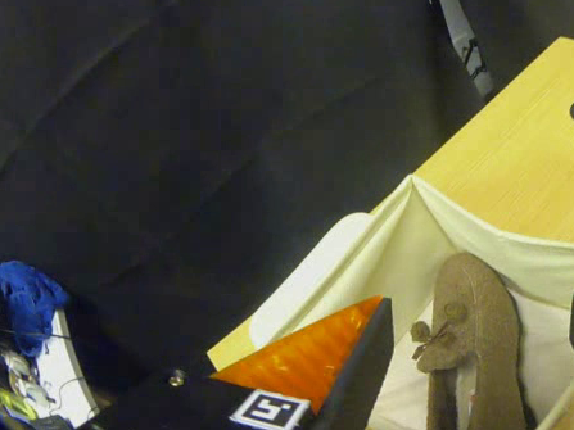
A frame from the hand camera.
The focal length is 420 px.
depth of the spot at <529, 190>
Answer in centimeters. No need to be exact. 42 centimeters
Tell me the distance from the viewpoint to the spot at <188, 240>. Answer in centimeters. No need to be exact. 91 centimeters
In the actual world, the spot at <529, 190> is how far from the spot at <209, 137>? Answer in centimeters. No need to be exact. 59 centimeters
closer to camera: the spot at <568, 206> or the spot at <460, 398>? The spot at <460, 398>
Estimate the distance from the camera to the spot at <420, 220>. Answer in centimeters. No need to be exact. 34 centimeters
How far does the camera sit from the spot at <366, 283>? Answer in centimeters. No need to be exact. 33 centimeters
